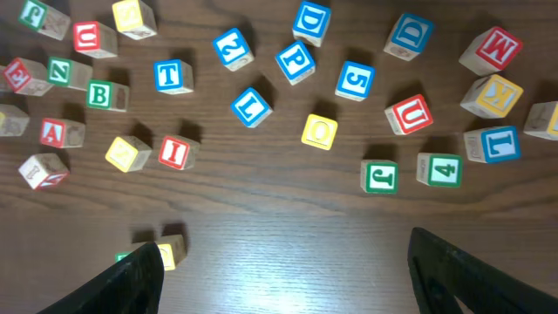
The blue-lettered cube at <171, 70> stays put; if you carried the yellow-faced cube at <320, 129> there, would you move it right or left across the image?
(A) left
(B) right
(A)
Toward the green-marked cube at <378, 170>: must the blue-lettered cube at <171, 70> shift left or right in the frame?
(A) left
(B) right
(B)
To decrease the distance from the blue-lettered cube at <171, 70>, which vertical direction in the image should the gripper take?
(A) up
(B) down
(A)
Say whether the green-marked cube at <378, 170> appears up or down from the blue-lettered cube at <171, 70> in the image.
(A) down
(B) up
(A)
